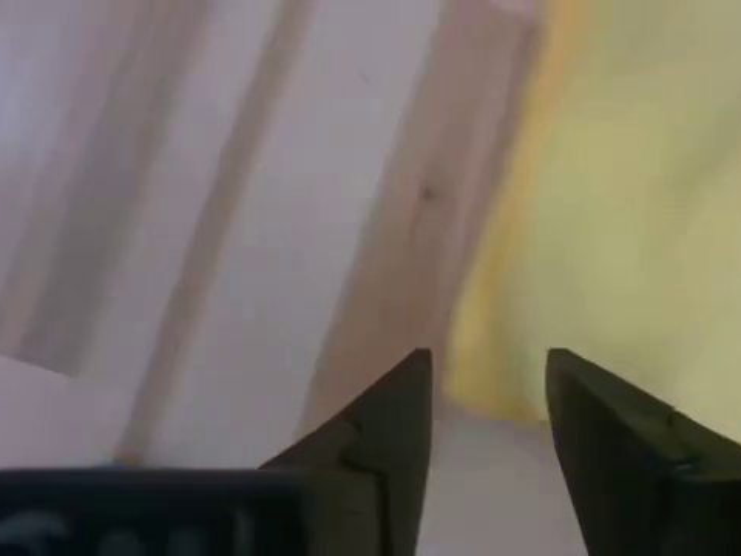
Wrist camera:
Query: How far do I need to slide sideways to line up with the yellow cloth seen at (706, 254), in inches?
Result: right 2.6 in
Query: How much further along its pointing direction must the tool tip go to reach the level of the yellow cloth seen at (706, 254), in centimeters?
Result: ~4.3 cm
